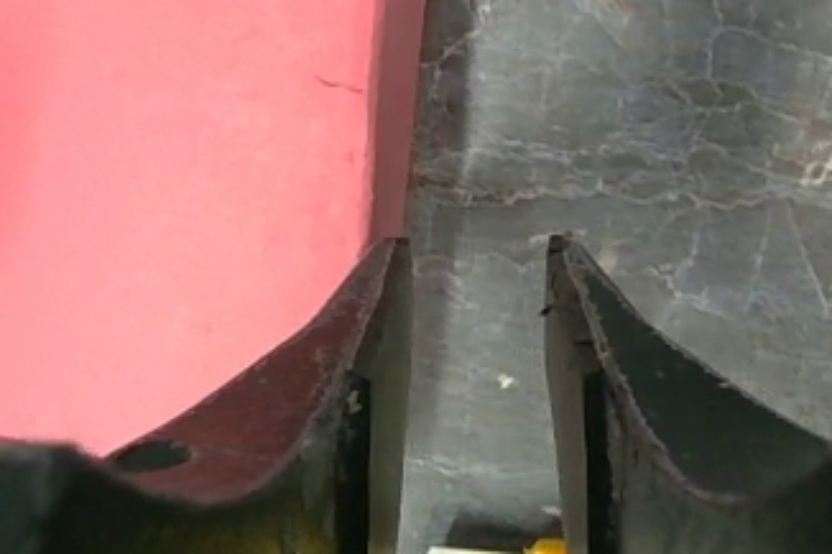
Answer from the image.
With respect to the gripper tips, the lateral displacement of the box at (128,16) is 4.9 cm left.
For the fingertips to be even with the box at (128,16), the arm must advance 2.4 cm.
